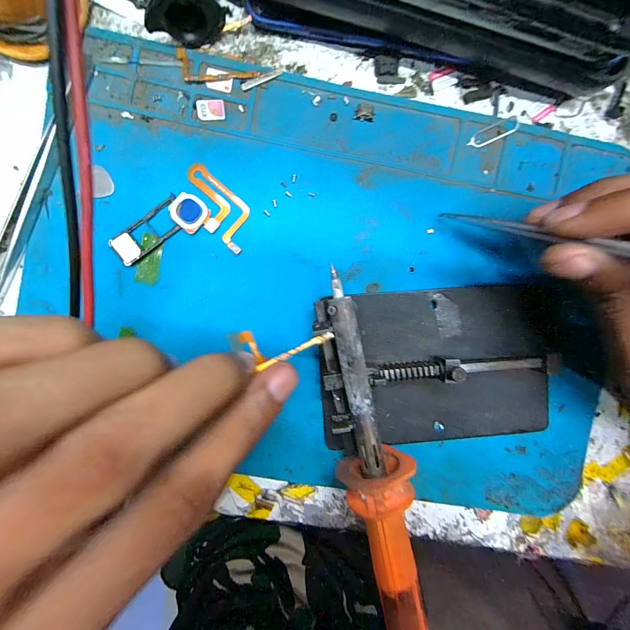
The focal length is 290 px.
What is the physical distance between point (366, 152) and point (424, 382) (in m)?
0.119

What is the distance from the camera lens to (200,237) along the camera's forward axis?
0.139m

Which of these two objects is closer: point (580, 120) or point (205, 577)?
point (580, 120)

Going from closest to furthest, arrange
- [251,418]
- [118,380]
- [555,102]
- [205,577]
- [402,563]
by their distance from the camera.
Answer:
[118,380] → [251,418] → [402,563] → [555,102] → [205,577]

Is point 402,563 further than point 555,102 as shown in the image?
No

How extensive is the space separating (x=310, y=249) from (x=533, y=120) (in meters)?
0.131

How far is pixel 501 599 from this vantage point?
0.625 metres

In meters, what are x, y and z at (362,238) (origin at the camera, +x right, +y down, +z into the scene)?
(0.024, -0.039, 0.145)

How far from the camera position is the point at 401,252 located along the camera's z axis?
5.75 inches

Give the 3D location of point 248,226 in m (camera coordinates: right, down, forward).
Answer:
(-0.033, -0.043, 0.140)

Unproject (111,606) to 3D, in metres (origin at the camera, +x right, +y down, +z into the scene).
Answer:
(-0.043, 0.062, 0.060)

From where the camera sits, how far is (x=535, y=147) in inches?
5.68

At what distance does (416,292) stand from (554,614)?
32.85 inches

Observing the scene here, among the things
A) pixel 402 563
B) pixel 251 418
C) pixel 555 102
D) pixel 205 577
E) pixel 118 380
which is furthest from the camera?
pixel 205 577

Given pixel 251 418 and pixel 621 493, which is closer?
pixel 251 418

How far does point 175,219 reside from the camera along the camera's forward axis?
0.447 ft

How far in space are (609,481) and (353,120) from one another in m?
0.237

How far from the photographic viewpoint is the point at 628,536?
0.520ft

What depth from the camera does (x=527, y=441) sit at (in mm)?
154

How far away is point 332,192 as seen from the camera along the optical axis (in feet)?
0.464

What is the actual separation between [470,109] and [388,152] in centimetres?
4.8

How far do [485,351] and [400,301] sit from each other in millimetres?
52

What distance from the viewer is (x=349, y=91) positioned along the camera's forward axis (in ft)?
0.457
